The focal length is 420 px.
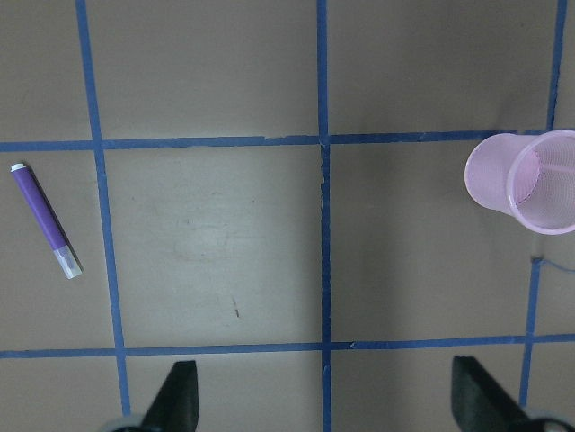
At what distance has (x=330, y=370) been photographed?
0.499m

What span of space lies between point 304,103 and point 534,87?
0.242 meters

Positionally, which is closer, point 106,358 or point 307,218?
point 307,218

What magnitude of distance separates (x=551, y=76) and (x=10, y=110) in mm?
568

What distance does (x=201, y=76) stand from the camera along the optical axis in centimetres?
43.1

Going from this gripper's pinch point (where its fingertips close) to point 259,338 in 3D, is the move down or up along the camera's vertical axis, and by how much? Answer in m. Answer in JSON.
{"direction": "down", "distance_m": 0.085}

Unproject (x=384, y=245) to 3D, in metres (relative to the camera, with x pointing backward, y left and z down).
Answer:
(-0.469, -0.106, 0.031)

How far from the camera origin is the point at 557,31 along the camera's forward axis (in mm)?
426

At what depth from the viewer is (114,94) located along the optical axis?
434mm

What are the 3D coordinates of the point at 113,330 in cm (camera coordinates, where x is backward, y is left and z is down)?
(-48.5, 20.5, 13.1)

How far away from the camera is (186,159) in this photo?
0.447 metres

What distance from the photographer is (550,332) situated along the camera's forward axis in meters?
0.492

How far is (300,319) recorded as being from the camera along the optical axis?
0.485m

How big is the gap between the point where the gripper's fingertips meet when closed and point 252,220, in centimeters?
31.0

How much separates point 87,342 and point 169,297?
11.3 cm

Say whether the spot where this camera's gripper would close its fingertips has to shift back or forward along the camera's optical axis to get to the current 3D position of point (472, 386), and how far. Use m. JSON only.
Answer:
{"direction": "back", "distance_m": 0.030}

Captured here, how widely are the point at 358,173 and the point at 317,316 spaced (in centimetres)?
17.1

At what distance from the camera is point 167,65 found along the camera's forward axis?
0.428 meters

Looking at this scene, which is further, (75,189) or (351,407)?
(351,407)

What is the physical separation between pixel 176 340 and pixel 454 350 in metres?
0.329

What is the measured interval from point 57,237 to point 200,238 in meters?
0.155

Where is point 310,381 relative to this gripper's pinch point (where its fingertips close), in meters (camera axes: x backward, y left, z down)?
(-0.340, -0.012, 0.139)

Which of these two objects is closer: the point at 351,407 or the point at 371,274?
the point at 371,274

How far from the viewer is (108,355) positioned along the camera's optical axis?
49.1cm

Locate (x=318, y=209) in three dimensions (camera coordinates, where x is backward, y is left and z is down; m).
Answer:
(-0.460, -0.032, -0.009)
